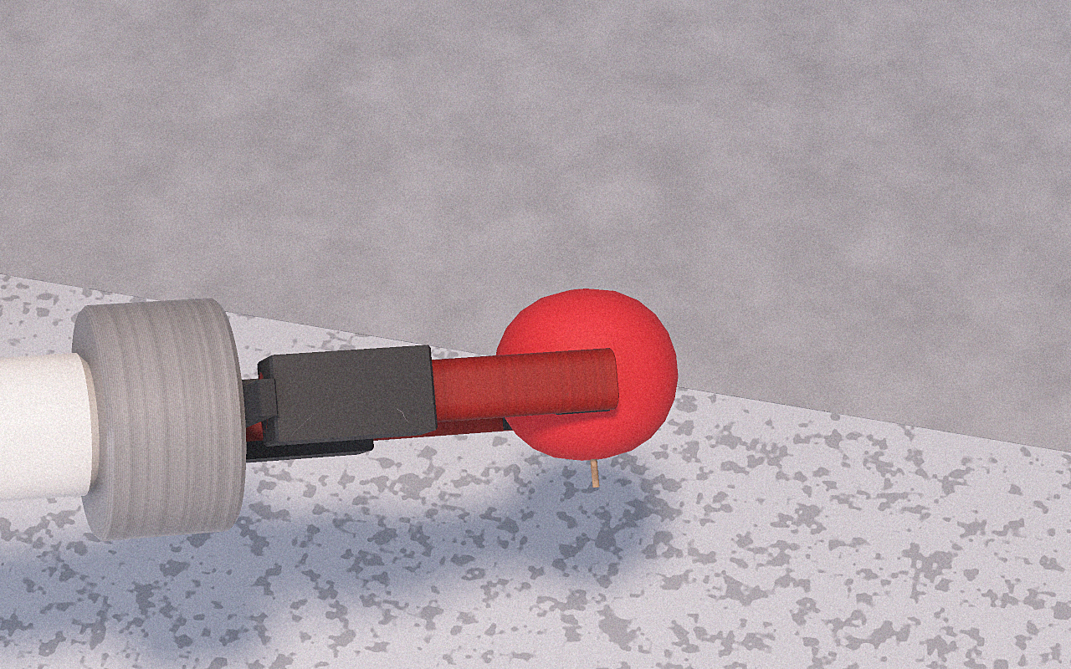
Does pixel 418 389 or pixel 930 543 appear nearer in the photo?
pixel 418 389

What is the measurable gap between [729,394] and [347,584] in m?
0.94

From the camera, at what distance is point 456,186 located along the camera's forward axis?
8.043 feet

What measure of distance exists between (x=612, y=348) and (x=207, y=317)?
14.3 cm

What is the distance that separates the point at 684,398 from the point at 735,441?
0.04 metres

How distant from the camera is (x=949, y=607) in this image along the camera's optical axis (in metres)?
1.38

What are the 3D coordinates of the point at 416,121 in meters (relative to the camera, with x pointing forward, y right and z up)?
(2.499, -0.094, 0.167)

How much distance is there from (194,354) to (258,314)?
1.29 metres

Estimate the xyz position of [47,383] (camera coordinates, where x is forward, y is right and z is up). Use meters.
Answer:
(1.072, -0.165, -0.017)

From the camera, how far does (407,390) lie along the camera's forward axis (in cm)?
106.9

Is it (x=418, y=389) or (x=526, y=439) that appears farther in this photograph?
(x=526, y=439)

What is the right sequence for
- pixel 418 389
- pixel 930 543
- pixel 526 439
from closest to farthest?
1. pixel 418 389
2. pixel 526 439
3. pixel 930 543

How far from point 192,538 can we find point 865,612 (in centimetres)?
29.9

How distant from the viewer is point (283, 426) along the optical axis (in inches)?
41.56

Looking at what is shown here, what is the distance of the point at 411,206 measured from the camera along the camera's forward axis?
7.996 feet

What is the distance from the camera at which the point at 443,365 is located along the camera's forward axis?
3.563 feet

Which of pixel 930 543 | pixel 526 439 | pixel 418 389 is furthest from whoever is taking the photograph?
pixel 930 543

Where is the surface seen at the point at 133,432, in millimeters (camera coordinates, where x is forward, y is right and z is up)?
(1059, -134, -33)

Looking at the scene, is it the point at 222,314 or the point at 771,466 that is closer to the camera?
the point at 222,314

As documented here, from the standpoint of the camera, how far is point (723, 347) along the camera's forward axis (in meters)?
2.34

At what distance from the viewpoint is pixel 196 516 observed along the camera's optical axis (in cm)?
108.2

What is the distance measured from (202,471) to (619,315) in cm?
16.1

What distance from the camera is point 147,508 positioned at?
3.518 feet
